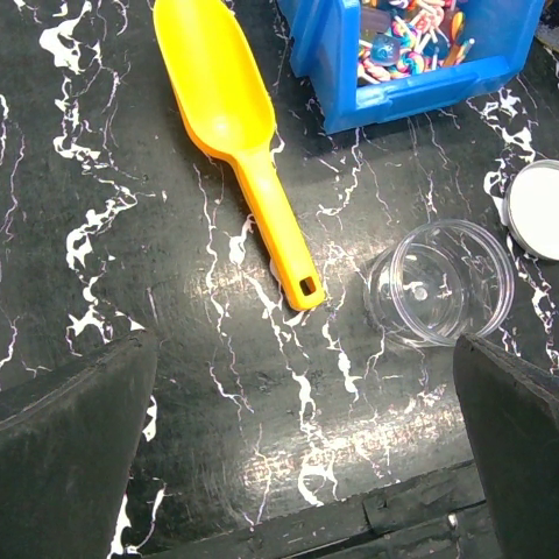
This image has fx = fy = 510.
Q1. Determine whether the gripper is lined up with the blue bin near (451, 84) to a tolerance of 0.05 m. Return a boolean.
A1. False

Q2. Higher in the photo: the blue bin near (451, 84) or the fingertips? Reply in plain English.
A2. The blue bin near (451, 84) is higher in the photo.

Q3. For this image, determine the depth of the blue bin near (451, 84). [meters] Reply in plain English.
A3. Around 0.358 m.

